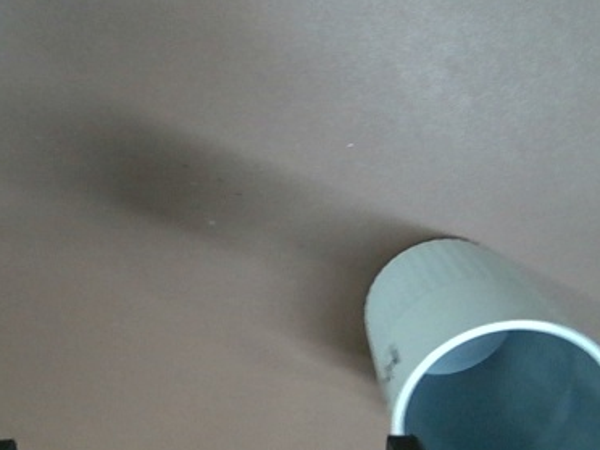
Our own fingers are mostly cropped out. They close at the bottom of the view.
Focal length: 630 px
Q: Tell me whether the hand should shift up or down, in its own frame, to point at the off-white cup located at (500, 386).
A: down
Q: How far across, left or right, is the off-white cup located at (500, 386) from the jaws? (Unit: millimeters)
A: 130mm right
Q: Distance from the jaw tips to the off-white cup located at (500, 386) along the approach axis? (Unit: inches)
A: 4.7in
